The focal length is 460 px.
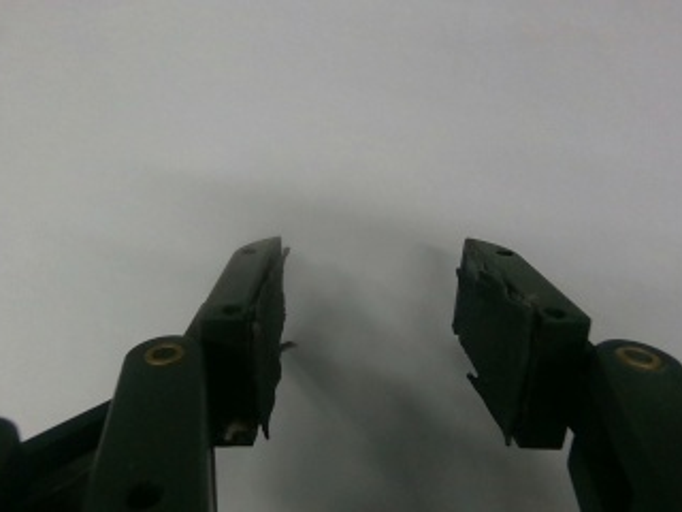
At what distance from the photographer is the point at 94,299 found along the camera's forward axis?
0.397 feet

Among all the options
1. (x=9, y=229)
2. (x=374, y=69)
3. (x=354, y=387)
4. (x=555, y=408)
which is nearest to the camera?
(x=555, y=408)

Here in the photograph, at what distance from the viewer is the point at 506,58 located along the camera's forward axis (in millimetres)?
163

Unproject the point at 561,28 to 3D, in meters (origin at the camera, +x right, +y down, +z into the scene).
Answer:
(0.080, -0.083, 0.170)

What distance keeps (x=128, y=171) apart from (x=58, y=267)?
3.5 cm

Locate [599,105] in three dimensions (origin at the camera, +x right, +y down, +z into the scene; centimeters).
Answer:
(8.4, -4.9, 15.2)

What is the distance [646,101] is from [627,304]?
0.249ft

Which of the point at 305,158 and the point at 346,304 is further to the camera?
the point at 305,158

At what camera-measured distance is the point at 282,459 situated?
0.10 m

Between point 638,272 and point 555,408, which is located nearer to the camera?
point 555,408

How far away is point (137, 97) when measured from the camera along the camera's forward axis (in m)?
0.15

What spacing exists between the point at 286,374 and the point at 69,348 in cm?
5.6

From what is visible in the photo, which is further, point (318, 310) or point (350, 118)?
point (350, 118)

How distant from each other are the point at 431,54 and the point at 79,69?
0.12 meters

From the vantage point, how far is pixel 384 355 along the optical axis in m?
0.11

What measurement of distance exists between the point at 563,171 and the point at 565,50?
0.184 ft

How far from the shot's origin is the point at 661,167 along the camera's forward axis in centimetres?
13.9

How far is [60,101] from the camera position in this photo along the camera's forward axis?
0.15 m

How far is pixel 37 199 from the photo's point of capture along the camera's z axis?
0.14 metres

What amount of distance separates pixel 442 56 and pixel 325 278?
0.10 m

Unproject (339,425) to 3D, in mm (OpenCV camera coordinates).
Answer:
(0, 39, 105)

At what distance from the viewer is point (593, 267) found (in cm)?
12.4

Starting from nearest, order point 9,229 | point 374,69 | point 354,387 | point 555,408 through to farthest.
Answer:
point 555,408 < point 354,387 < point 9,229 < point 374,69
